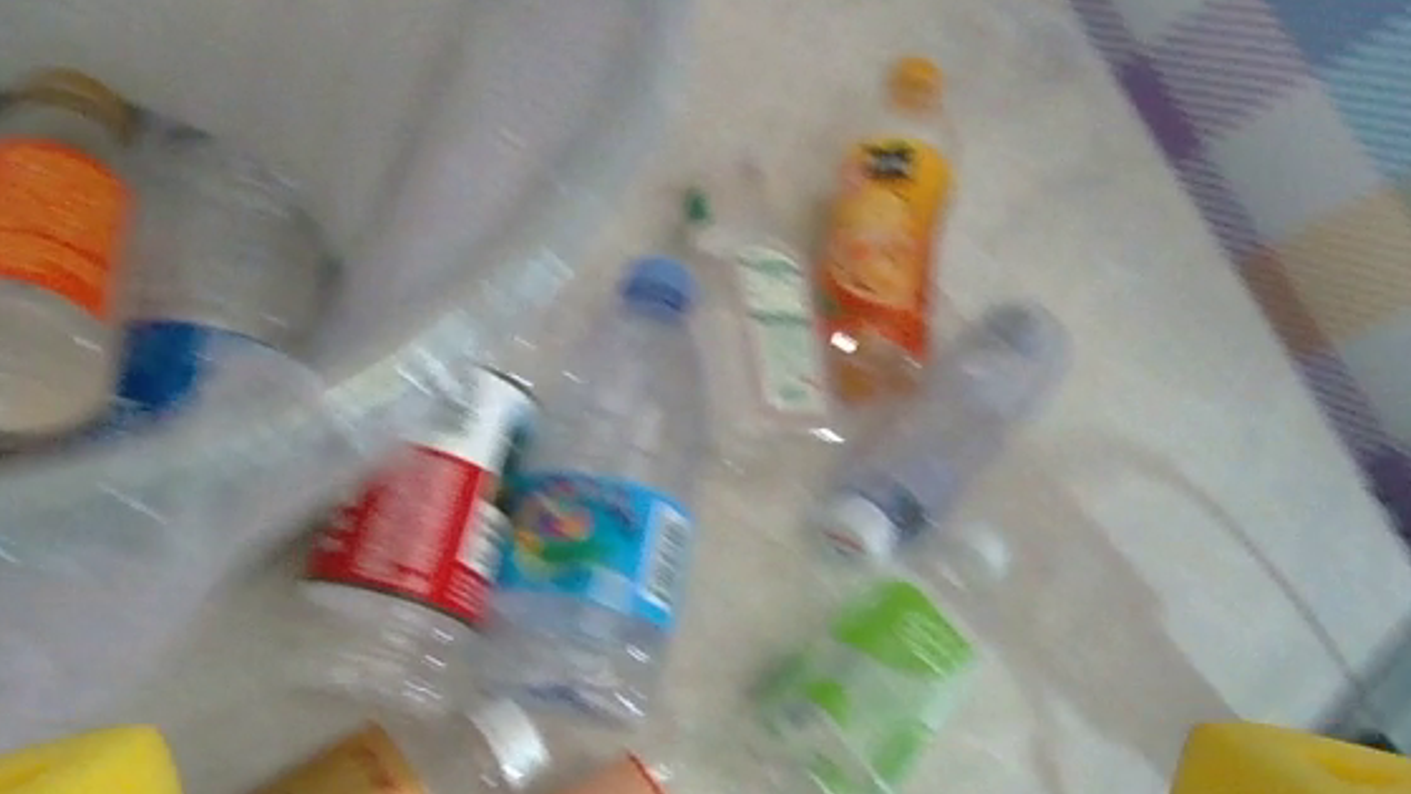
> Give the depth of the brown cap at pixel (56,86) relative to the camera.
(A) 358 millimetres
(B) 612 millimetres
A
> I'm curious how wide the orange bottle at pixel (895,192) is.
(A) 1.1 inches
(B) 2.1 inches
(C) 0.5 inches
B
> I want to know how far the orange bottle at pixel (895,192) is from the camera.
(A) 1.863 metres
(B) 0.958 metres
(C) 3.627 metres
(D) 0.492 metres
D
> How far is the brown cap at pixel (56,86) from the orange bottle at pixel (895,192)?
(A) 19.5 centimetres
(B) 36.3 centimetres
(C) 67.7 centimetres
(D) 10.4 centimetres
B
